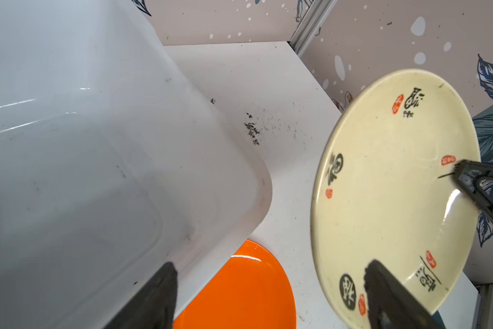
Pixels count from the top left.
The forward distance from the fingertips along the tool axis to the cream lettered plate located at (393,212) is 6.1 centimetres.
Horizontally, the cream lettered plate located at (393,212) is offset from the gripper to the right.
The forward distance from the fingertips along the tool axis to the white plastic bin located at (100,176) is 18.1 centimetres.
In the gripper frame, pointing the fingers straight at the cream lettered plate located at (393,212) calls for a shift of 8.4 centimetres right and 3.0 centimetres down.
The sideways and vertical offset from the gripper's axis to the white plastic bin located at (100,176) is 20.0 centimetres left and 8.7 centimetres down.
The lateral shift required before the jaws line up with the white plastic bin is 20.0 centimetres left.
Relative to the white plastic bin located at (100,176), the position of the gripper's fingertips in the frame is lower.
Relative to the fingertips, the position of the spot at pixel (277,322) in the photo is lower.
